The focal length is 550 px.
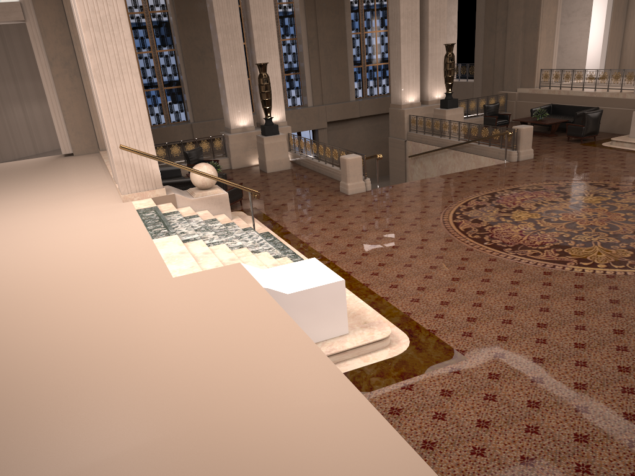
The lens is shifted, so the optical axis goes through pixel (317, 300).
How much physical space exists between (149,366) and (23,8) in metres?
12.8

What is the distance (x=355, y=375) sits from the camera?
5680 mm

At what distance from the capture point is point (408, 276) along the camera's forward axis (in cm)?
789

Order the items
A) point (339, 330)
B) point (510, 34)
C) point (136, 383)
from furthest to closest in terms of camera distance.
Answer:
point (510, 34)
point (339, 330)
point (136, 383)

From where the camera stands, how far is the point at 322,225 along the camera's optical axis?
10.4m

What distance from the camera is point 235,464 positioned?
126 inches

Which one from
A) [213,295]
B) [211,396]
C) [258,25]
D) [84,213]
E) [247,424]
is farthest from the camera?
[258,25]

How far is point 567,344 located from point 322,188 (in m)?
8.23

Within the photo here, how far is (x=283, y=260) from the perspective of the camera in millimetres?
8064

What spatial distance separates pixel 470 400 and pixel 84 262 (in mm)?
4770

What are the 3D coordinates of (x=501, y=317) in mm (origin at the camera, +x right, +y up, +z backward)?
(2205, -203, -6530)

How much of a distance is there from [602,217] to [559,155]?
5.23m

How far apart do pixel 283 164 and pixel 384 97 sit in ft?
37.2

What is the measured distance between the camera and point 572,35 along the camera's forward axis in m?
23.4

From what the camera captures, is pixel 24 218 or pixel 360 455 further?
pixel 24 218

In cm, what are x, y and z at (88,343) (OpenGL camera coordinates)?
(-198, -37, -473)

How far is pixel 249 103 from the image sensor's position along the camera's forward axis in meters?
15.9

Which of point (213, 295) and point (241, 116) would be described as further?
point (241, 116)

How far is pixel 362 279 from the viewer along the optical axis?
791cm

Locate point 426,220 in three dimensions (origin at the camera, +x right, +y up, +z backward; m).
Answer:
(2.03, 1.48, -10.12)

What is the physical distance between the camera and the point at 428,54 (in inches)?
694

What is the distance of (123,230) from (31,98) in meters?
15.7

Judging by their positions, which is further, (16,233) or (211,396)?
(16,233)
